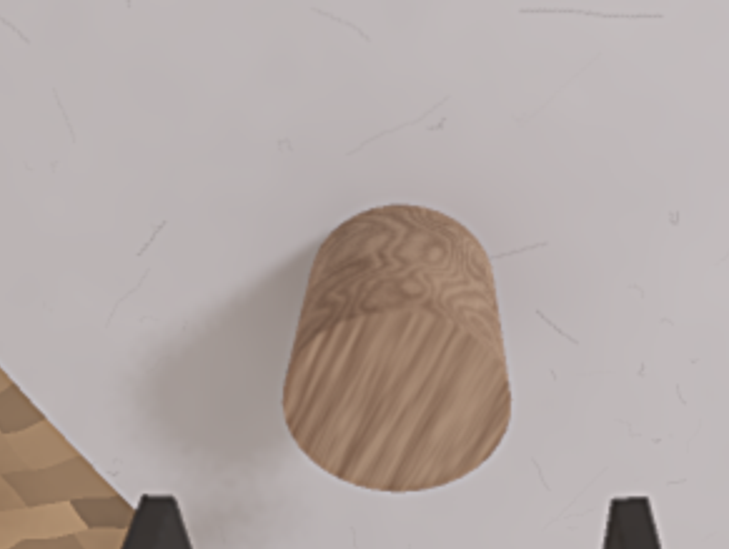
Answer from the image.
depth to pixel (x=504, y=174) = 0.158 meters
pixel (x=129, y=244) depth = 0.170 meters
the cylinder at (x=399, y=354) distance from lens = 0.131 meters
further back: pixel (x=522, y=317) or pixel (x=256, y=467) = pixel (x=256, y=467)
